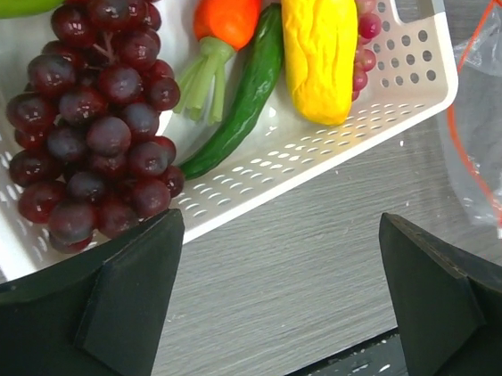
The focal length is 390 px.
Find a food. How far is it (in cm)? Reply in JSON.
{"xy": [226, 12], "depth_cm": 24.1}
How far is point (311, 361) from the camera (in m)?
0.35
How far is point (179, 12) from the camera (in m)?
0.26
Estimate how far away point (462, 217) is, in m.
0.43
